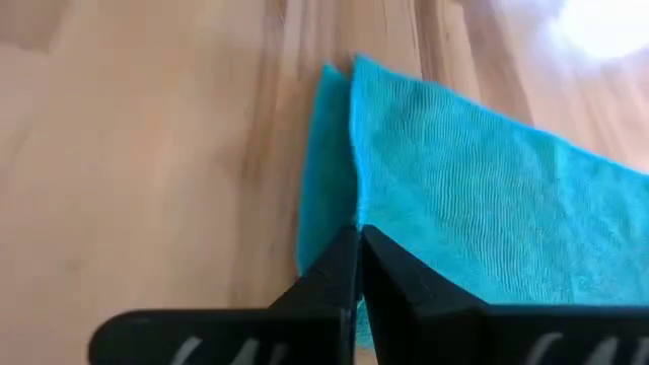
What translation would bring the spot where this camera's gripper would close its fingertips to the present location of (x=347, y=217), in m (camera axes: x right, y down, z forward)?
(-0.002, -0.003, 0.039)

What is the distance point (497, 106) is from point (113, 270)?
234 mm

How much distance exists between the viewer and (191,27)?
0.539 ft

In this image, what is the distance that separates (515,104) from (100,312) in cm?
26.0

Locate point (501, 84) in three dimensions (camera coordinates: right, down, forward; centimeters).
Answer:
(12.4, -7.1, 23.3)

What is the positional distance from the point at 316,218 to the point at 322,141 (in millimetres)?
40

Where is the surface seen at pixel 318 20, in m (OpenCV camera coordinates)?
(-0.005, -0.098, 0.197)

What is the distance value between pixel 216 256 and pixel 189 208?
0.022 metres

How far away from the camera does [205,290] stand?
121mm

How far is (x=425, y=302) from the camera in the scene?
59 mm

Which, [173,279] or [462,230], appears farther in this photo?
[462,230]

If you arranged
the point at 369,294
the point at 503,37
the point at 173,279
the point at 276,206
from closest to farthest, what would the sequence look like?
the point at 369,294 → the point at 173,279 → the point at 276,206 → the point at 503,37

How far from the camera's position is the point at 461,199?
174 millimetres

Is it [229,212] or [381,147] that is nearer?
[229,212]

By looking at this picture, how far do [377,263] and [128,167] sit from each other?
4.18 inches

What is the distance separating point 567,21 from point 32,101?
407mm

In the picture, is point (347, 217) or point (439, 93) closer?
point (347, 217)

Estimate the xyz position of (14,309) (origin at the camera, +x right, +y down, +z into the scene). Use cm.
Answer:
(-9.7, 3.9, 10.1)

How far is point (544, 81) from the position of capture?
0.254 meters

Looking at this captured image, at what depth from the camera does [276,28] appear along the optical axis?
0.183 m

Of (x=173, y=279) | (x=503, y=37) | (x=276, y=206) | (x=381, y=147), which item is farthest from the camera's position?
(x=503, y=37)

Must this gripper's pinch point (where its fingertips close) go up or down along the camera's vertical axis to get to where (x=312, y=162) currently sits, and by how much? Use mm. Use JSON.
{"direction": "up", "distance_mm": 28}

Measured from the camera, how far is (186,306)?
0.117 metres

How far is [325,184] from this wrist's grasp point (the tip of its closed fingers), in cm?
4.8

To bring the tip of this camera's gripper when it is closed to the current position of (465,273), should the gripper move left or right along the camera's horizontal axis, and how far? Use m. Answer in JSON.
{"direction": "right", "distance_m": 0.057}

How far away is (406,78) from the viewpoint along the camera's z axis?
0.630 ft

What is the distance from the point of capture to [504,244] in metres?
0.173
